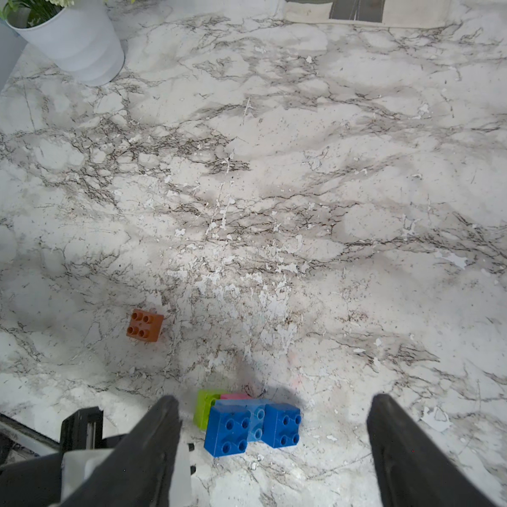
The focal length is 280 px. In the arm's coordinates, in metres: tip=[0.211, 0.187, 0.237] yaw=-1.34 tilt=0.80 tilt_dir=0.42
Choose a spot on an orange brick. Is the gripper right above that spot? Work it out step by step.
Orange brick: pixel (144, 325)
Where the gripper would land: (308, 372)
Gap right in the picture ≈ -0.194 m
Gap up in the picture ≈ 0.047 m
Picture right, in the arm's axes = (cos(yaw), sin(yaw)) = (cos(-1.34), sin(-1.34)) = (0.229, -0.973)
Picture up, in the arm's axes = (-sin(yaw), cos(yaw)) = (0.973, 0.229)
Move = gap right × picture right + gap up × picture up = -0.194 × (0.229, -0.973) + 0.047 × (0.973, 0.229) = (0.001, 0.200) m
New position = tip + move = (0.211, 0.187) + (0.001, 0.200) = (0.212, 0.387) m
Distance to move = √(0.001² + 0.200²) = 0.200 m
Lined up (within 0.02 m)? 0.200 ≥ 0.02, so no
